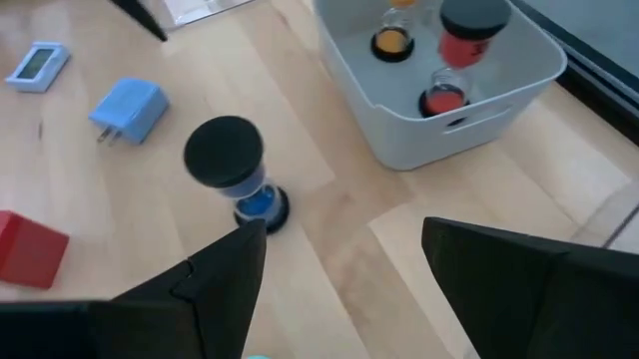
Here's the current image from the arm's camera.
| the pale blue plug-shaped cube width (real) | 49 millimetres |
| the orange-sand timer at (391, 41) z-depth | 337 millimetres |
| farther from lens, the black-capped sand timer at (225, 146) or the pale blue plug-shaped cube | The pale blue plug-shaped cube |
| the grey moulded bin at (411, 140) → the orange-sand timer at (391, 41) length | 154 millimetres |
